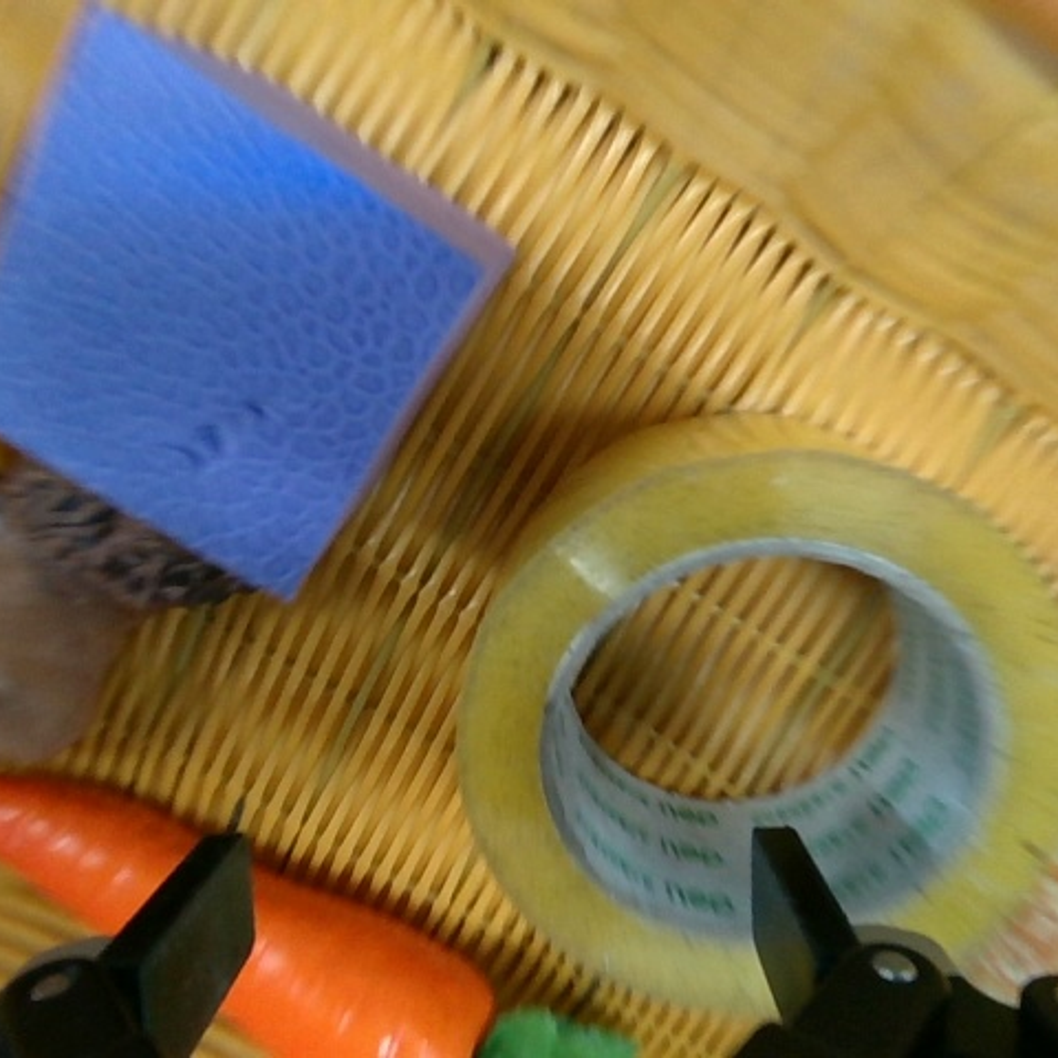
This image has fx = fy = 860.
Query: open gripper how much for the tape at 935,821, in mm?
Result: About 107 millimetres.
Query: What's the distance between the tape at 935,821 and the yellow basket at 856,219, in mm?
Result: They're about 111 millimetres apart.
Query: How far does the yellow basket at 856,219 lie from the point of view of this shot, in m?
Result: Somewhere near 0.148 metres.
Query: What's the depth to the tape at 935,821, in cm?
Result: It's about 16.0 centimetres away.
